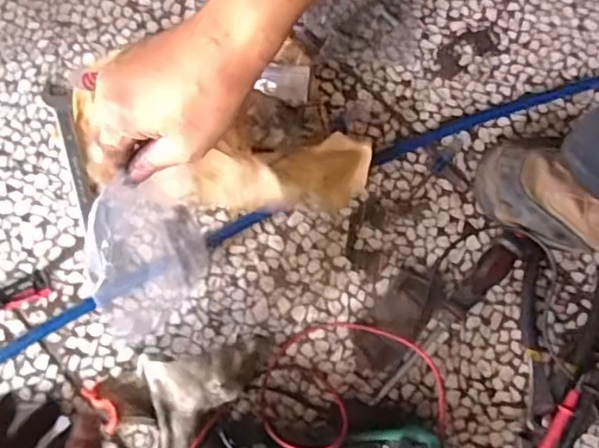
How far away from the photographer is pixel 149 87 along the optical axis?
1.089 feet

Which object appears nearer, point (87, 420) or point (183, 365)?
point (87, 420)

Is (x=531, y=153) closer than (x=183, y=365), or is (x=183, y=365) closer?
(x=183, y=365)

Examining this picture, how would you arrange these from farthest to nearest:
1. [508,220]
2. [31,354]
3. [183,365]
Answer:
[508,220], [31,354], [183,365]

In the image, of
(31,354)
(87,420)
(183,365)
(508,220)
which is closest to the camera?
(87,420)

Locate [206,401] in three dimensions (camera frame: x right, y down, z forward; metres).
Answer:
(-0.070, 0.133, 0.455)

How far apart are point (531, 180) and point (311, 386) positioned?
0.880 feet

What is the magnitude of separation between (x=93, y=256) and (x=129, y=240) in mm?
154

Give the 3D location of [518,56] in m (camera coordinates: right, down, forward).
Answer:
(0.228, -0.177, 0.653)

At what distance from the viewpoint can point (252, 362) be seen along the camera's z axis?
0.469m

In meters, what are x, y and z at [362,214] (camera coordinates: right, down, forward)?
(0.060, -0.010, 0.589)

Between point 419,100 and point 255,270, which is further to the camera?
point 419,100

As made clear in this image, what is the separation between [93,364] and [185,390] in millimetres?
117

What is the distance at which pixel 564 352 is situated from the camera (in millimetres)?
573

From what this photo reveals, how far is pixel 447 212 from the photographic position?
599 mm

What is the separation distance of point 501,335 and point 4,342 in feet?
1.464

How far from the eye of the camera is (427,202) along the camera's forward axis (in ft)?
1.969

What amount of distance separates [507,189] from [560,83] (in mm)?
166

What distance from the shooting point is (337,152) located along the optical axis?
0.560 meters

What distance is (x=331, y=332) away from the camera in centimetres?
55.7

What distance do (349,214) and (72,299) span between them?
26.8 centimetres

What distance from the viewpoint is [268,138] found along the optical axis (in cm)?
58.7

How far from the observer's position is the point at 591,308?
592 millimetres
